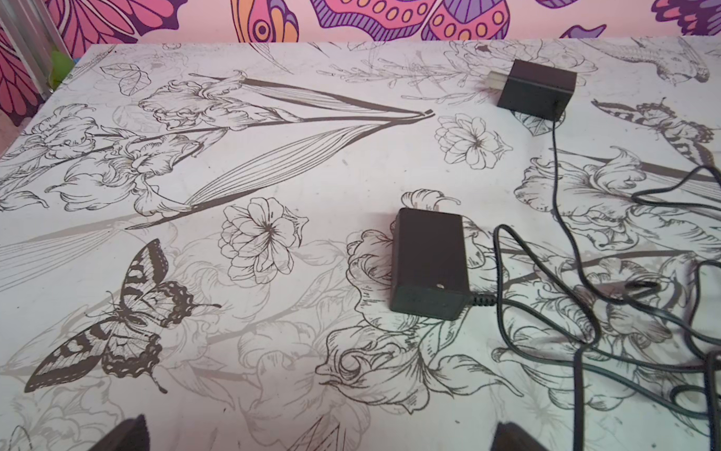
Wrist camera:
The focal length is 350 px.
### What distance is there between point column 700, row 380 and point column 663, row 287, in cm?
4.8

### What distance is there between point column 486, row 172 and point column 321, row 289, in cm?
15.0

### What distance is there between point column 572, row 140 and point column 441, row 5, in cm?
19.9

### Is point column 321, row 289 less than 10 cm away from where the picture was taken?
no

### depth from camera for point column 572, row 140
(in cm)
30.0

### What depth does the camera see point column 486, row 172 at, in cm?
26.8

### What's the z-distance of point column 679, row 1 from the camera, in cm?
42.8

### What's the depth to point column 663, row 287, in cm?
21.5

